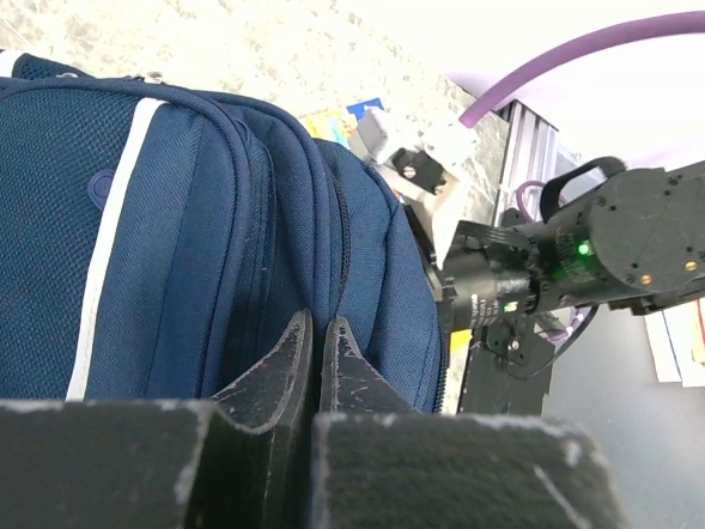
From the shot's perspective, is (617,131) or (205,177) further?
(617,131)

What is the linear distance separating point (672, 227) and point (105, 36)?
477 mm

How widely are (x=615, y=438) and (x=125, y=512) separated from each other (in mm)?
708

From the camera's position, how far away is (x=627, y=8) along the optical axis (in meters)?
0.551

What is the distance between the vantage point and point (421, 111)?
0.605 metres

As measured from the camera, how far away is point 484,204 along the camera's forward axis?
61.1cm

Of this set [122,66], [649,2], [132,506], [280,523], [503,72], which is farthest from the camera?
[503,72]

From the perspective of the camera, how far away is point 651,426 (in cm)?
64.5

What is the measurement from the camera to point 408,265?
167mm

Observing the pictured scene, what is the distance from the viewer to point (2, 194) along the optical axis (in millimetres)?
153

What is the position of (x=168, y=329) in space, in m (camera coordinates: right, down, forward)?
(-0.060, 0.021, 0.150)

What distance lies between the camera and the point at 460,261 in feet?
0.858

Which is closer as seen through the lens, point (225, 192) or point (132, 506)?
point (132, 506)

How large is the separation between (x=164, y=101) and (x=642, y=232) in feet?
0.673

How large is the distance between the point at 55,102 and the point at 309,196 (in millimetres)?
93

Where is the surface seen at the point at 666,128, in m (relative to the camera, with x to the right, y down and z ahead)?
(0.452, -0.196, 0.678)

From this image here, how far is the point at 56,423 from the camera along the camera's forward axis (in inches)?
1.30

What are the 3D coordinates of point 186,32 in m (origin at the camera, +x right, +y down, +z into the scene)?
(-0.170, -0.236, 0.474)

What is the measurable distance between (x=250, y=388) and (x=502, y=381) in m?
0.501

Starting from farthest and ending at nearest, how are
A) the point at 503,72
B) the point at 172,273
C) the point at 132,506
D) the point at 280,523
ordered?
the point at 503,72, the point at 172,273, the point at 280,523, the point at 132,506

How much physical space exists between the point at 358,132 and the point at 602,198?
119 millimetres

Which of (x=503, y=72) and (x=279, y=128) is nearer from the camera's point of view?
(x=279, y=128)

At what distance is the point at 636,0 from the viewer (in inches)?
21.31
